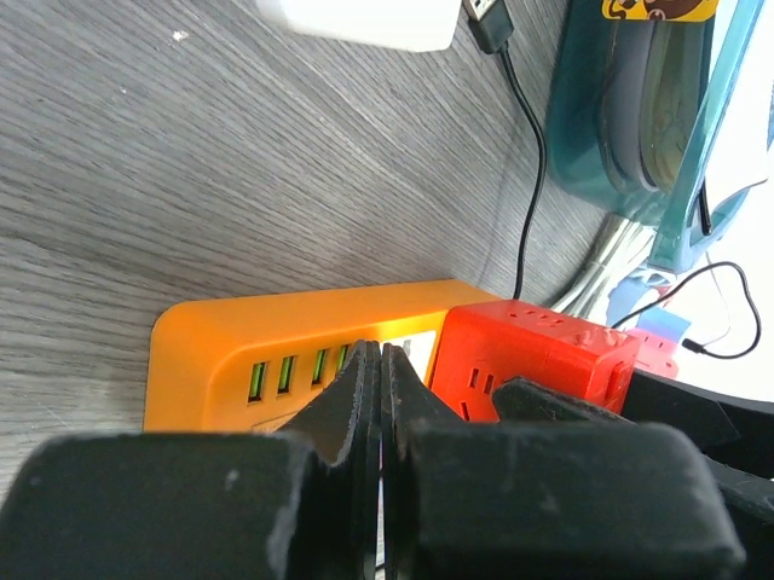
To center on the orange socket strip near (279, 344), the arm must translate left.
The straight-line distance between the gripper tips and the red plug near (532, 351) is 2.2 in.
